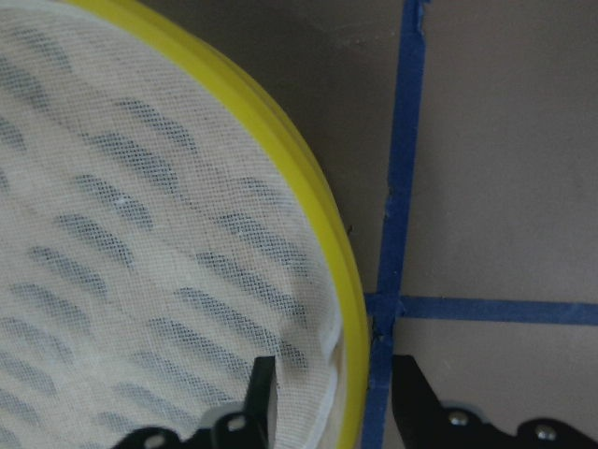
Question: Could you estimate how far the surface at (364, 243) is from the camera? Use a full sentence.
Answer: The camera is separated from the surface at (364, 243) by 7.0 in.

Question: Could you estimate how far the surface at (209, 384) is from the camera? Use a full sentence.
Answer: The camera is separated from the surface at (209, 384) by 6.4 in.

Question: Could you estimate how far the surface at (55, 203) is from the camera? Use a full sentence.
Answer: The camera is separated from the surface at (55, 203) by 5.8 in.

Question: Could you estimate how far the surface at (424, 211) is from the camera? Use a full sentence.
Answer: The camera is separated from the surface at (424, 211) by 6.8 in.

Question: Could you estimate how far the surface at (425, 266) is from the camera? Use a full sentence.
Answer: The camera is separated from the surface at (425, 266) by 7.1 in.

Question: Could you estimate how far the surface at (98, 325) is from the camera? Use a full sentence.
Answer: The camera is separated from the surface at (98, 325) by 6.2 in.

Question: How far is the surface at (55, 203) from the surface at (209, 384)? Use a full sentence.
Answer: The surface at (55, 203) and the surface at (209, 384) are 3.3 in apart.

